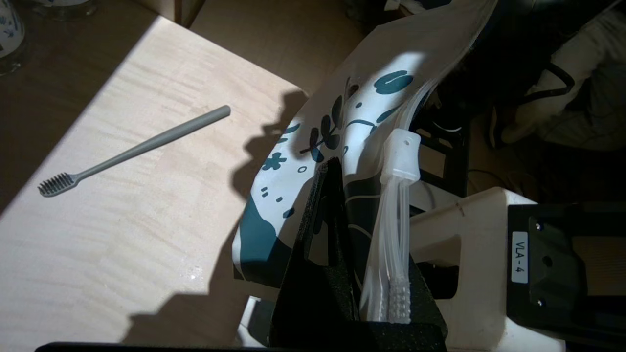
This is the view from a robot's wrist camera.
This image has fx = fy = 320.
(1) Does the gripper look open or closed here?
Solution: The gripper looks open, with a gap between its fingers.
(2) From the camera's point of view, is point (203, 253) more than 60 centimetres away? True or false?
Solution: false
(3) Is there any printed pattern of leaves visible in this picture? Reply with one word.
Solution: Yes
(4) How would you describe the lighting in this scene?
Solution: Dim, with a bright patch and strong shadows
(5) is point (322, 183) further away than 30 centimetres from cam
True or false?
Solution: false
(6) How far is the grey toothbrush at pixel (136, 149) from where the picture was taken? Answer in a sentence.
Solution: From where the picture was taken, the grey toothbrush at pixel (136, 149) is about 29.3 centimetres away.
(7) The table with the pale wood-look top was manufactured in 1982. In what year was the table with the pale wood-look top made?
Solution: In 1982
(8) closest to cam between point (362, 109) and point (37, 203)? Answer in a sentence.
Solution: Out of point (362, 109) and point (37, 203), closest to the camera is point (362, 109).
